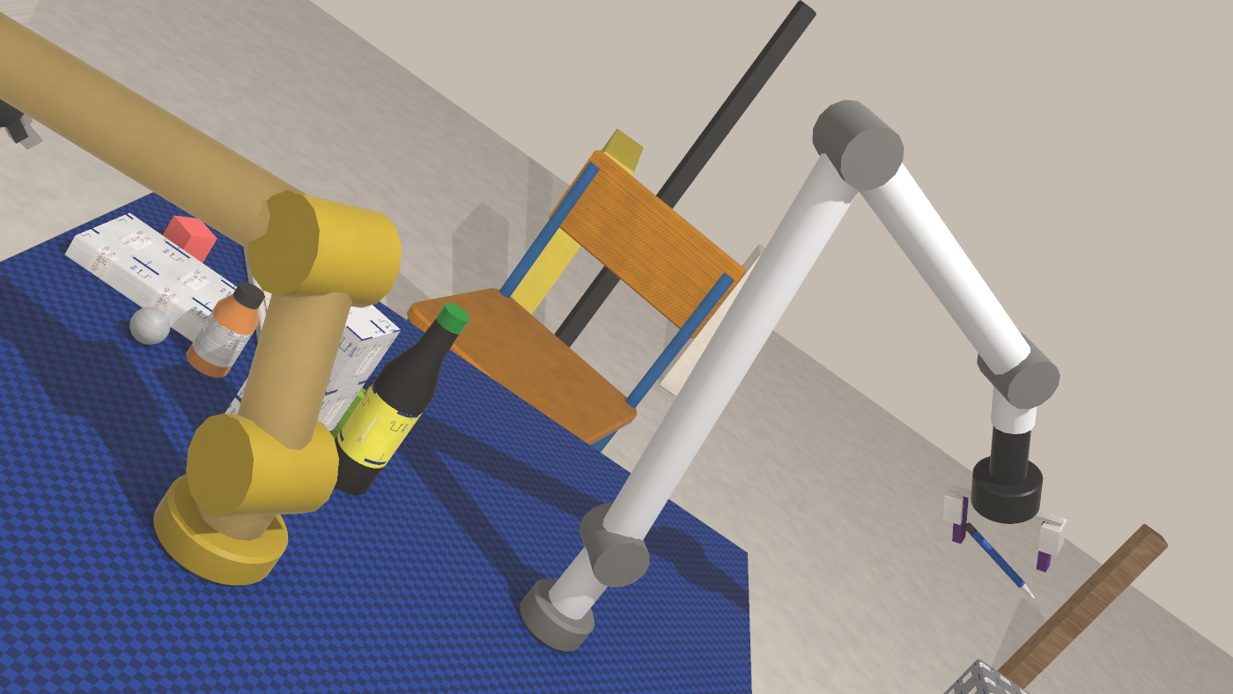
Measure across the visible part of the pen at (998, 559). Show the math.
True size ≈ 11.9 cm
Edge pixels: (966, 524), (1033, 597)
Size in the image = √((1033 − 966)² + (597 − 524)²) = 99 px
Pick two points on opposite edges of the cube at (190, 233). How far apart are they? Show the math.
True size ≈ 5.6 cm
Edge pixels: (171, 221), (211, 248)
Size in the image = √((211 − 171)² + (248 − 221)²) = 48 px
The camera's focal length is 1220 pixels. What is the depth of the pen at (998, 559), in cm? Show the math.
Distance from the camera = focal length × true size ÷ size in the image = 1220 × 11.9 ÷ 99 = 146.6 cm
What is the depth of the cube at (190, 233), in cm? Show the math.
Distance from the camera = focal length × true size ÷ size in the image = 1220 × 5.6 ÷ 48 = 142.3 cm
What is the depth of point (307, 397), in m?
1.042
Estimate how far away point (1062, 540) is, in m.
1.394
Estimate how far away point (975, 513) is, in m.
5.544
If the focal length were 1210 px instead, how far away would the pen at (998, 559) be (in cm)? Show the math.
Distance from the camera = focal length × true size ÷ size in the image = 1210 × 11.9 ÷ 99 = 145.4 cm
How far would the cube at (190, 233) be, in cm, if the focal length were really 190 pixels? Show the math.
Distance from the camera = focal length × true size ÷ size in the image = 190 × 5.6 ÷ 48 = 22.2 cm
